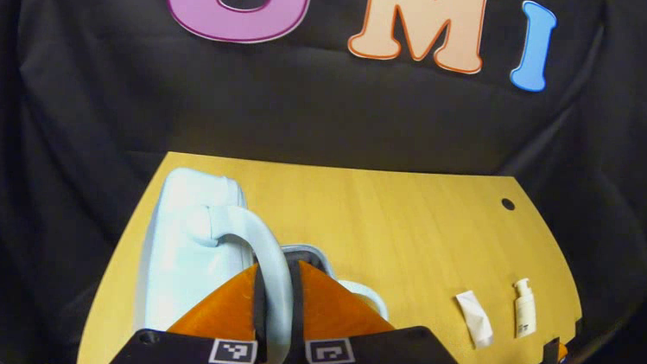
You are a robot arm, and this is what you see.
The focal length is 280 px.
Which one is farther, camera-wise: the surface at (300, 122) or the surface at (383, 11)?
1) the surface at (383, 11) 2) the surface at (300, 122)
2
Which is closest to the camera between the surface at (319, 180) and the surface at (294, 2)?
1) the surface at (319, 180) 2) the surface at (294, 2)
2
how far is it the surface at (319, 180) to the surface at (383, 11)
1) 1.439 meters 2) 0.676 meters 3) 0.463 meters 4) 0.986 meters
3
